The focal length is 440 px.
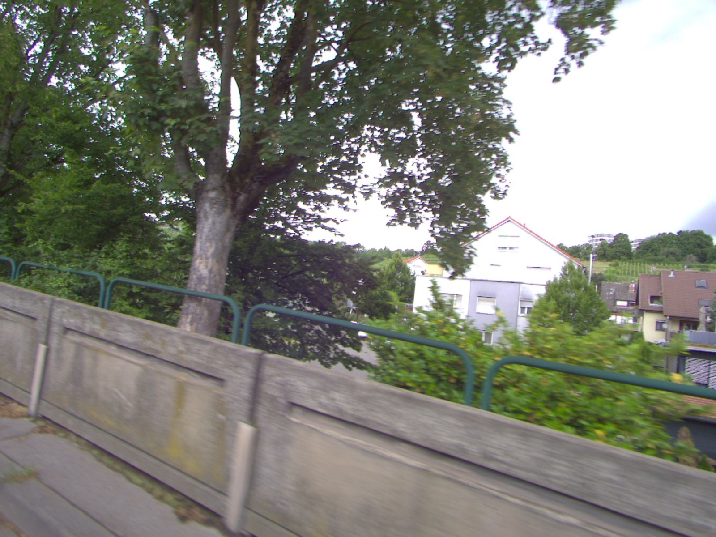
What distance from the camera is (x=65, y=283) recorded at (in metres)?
7.50

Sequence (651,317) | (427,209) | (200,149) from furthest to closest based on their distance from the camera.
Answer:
1. (651,317)
2. (427,209)
3. (200,149)

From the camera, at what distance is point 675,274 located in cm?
6373

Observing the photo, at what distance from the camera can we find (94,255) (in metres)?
8.12

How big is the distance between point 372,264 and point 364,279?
0.88m

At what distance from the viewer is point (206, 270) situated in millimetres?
6343

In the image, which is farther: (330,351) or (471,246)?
(330,351)

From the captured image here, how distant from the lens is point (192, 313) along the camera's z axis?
6285mm

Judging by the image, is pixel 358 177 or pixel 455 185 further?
pixel 358 177

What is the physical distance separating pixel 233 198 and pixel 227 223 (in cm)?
38

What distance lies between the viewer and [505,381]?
504cm

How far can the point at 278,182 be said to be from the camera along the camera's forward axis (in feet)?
22.2

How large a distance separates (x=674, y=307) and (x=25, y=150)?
68.5m

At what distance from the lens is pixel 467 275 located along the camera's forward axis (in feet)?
21.2

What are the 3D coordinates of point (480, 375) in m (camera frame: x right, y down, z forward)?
(1.27, 1.07, 4.64)

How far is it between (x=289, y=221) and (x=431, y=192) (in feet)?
15.9

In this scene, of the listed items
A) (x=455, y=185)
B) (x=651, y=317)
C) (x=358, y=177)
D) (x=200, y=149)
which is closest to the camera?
(x=200, y=149)

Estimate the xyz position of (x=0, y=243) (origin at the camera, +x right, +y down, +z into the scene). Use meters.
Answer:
(-8.72, -0.58, 10.30)

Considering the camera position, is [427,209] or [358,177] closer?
[358,177]

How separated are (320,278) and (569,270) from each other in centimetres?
2764

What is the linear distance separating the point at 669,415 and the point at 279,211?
8.27 m

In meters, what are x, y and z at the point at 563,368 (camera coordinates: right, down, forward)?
(1.99, 0.93, 4.40)

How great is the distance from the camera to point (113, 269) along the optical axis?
27.1ft
